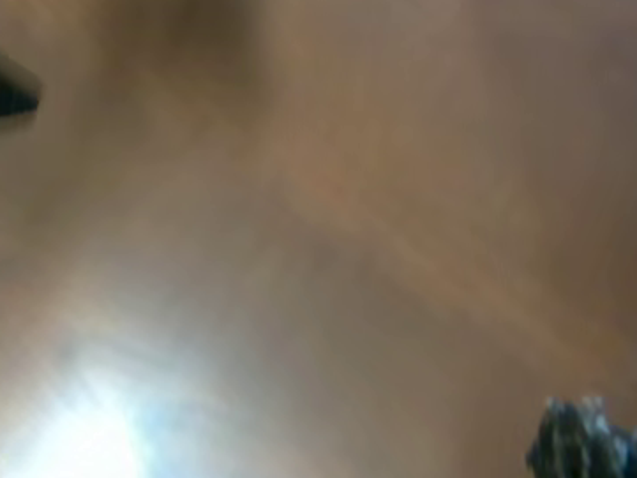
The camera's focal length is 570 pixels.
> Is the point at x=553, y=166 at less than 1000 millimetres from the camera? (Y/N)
Y
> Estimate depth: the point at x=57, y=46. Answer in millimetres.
518
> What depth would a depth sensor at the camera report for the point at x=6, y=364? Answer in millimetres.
467
